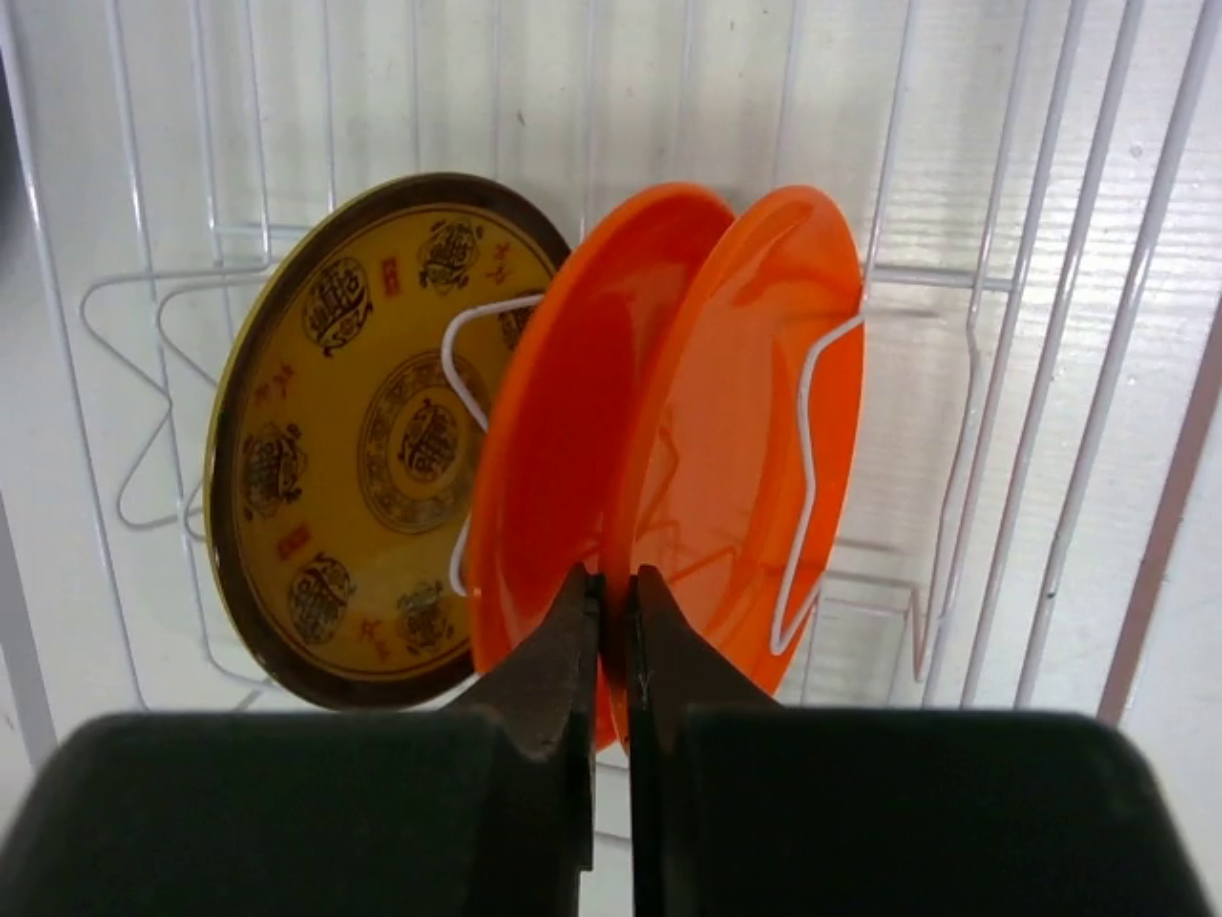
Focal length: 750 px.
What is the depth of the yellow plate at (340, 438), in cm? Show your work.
Real size ~ 13.0 cm
Edge pixels: (305, 696), (427, 175)
Size in pixels = sqrt((427 - 305)**2 + (696 - 175)**2) = 535 px
Distance from the camera = focal length * real size / size in pixels = 750 * 13.0 / 535 = 18.2 cm
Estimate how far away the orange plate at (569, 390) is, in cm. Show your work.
Real size ~ 10.7 cm
Edge pixels: (473, 659), (663, 186)
Size in pixels = sqrt((663 - 473)**2 + (659 - 186)**2) = 510 px
Distance from the camera = focal length * real size / size in pixels = 750 * 10.7 / 510 = 15.7 cm
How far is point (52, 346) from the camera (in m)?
0.333
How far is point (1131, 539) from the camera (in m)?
0.251
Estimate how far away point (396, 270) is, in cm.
19.2
